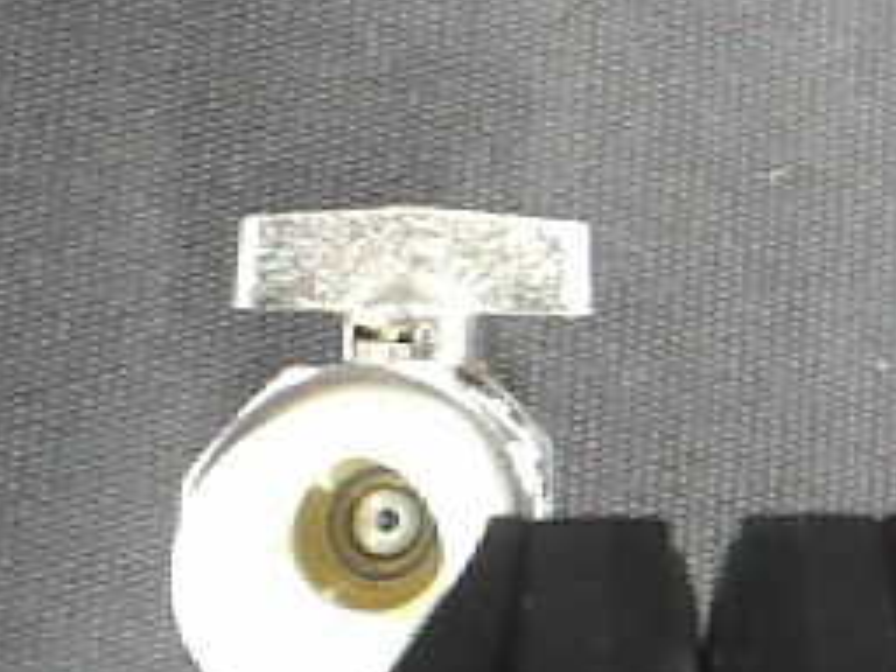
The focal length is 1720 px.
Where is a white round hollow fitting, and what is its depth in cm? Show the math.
Location: (299, 652)
Edges: (202, 669), (466, 374)
Size in the image = sqrt((466 - 202)**2 + (669 - 374)**2) = 396 px
Actual size ~ 4.3 cm
Depth = focal length * actual size / size in the image = 1720 * 4.3 / 396 = 18.7 cm
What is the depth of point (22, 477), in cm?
27.5
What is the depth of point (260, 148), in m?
0.282
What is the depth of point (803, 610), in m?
0.092
